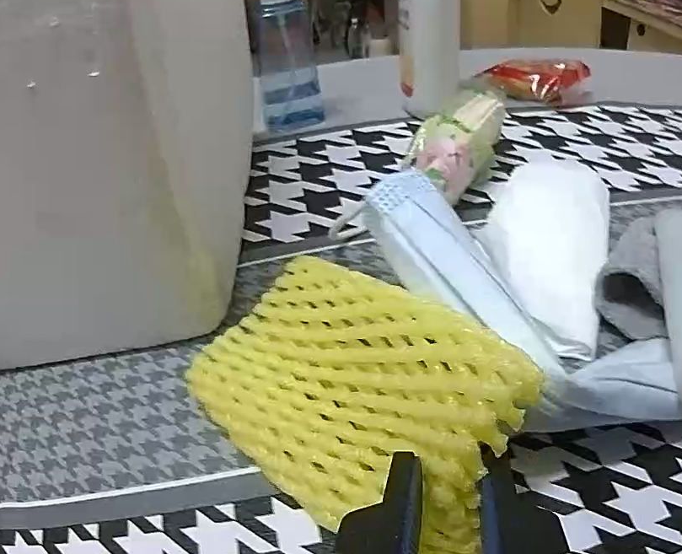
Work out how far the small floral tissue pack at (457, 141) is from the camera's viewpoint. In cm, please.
Its depth is about 22.8 centimetres.
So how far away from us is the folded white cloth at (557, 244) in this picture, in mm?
Close to 198 millimetres.
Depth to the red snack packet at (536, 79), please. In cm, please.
The red snack packet at (536, 79) sits about 33.8 centimetres away.
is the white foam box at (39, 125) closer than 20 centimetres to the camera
yep
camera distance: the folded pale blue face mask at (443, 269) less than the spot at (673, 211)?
yep
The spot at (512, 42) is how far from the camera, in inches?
I'd estimate 51.7 inches.
